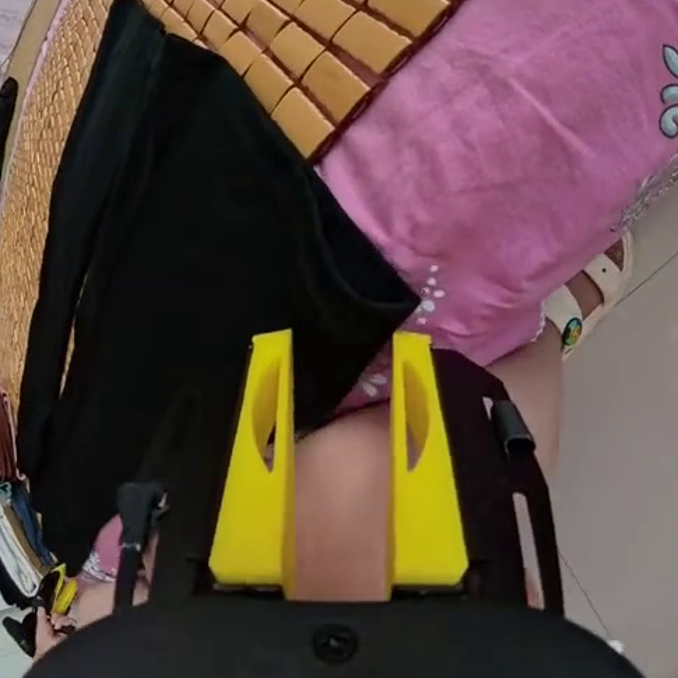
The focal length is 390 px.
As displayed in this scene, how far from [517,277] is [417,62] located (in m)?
0.094

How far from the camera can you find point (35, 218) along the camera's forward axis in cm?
49.6

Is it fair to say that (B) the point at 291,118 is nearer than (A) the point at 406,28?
No

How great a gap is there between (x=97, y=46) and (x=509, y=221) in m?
0.500

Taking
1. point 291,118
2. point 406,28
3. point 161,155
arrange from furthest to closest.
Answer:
1. point 161,155
2. point 291,118
3. point 406,28

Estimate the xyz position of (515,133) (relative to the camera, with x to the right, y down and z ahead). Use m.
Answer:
(0.060, -0.070, 0.115)

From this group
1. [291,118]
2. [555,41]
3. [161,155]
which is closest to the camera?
[555,41]

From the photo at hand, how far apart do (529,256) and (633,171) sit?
5.4 centimetres

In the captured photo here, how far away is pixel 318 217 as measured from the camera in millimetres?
159

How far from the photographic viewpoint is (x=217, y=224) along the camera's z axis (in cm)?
19.6

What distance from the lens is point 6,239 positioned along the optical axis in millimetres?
702

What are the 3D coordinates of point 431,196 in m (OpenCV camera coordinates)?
(0.034, -0.052, 0.135)

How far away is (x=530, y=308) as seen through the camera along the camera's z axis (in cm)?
17.3

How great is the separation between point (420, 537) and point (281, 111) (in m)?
0.181

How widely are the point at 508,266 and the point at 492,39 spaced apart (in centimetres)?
8.6

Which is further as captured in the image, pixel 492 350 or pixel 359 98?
pixel 492 350

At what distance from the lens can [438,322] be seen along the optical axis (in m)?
0.162

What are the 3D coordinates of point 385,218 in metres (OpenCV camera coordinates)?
(0.018, -0.046, 0.146)

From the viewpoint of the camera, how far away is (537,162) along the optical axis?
11.8 cm

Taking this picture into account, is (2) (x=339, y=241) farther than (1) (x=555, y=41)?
Yes

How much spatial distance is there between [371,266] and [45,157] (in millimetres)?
600

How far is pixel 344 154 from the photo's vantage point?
0.153 m

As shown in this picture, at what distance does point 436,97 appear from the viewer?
12.5 centimetres
